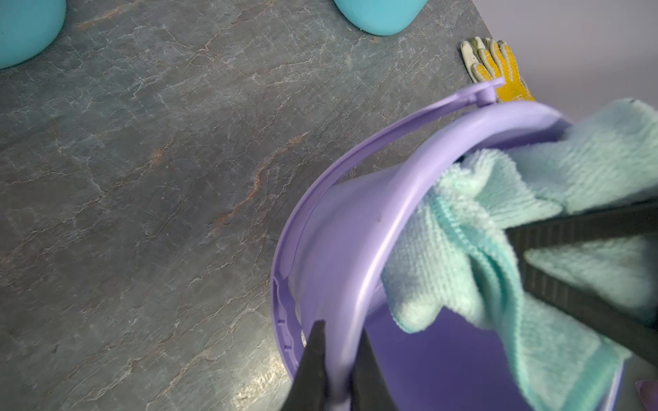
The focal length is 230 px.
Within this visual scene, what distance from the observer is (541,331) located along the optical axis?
3.47 inches

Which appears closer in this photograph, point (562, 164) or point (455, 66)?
point (562, 164)

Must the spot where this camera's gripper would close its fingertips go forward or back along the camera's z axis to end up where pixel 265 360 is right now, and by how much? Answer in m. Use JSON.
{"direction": "forward", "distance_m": 0.171}

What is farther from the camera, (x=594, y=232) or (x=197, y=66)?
(x=197, y=66)

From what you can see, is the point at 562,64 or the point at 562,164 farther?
the point at 562,64

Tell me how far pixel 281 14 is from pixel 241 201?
28.3 cm

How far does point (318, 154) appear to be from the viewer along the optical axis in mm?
333

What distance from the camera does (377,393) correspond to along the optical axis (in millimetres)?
56

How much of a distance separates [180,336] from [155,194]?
5.85 inches

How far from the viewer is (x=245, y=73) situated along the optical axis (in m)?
0.321

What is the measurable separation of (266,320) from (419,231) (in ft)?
0.830

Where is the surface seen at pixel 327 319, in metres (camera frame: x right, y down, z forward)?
(-0.001, 0.033, 0.071)

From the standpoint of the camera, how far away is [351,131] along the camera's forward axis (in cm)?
35.8

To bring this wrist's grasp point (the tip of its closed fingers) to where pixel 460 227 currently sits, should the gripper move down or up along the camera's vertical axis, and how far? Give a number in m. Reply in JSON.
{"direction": "up", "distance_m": 0.043}

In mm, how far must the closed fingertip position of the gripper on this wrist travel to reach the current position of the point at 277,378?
230

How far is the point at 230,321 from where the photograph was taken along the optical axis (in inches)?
10.33

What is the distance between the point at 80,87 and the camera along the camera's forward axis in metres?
0.259

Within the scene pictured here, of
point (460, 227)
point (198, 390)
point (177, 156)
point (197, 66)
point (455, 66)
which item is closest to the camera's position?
point (460, 227)

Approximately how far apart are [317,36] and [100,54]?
0.283 m

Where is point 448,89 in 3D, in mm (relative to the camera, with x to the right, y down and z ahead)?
(226, -205, 445)

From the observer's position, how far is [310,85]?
350mm

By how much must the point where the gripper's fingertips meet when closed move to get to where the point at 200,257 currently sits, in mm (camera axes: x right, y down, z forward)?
(-149, 8, 169)

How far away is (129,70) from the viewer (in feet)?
0.910

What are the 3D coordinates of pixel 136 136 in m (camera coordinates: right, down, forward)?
(-0.225, -0.072, 0.267)

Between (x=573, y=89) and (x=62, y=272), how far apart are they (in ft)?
2.779

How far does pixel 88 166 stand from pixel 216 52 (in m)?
0.199

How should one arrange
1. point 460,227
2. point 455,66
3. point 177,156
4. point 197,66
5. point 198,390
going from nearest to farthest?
point 460,227 < point 198,390 < point 177,156 < point 197,66 < point 455,66
